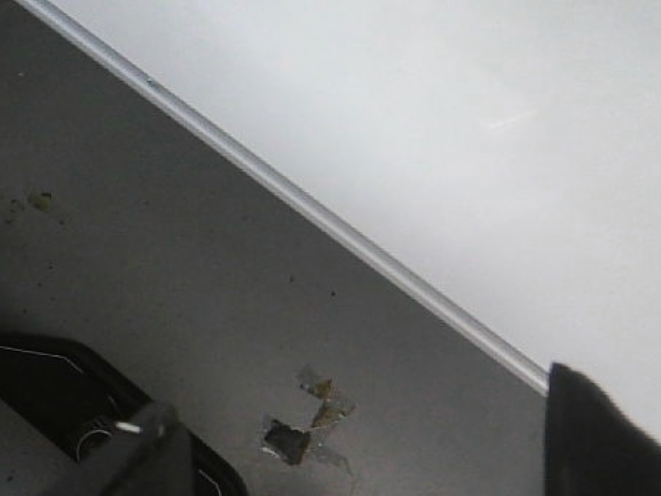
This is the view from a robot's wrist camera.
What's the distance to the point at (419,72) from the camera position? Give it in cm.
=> Maybe 36.5 cm.
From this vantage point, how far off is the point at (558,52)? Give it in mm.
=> The depth is 320 mm.
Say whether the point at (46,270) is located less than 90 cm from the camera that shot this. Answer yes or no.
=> no
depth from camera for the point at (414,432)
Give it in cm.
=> That's 107.4 cm.
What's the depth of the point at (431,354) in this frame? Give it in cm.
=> 109.9 cm or so.
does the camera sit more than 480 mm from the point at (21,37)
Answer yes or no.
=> yes
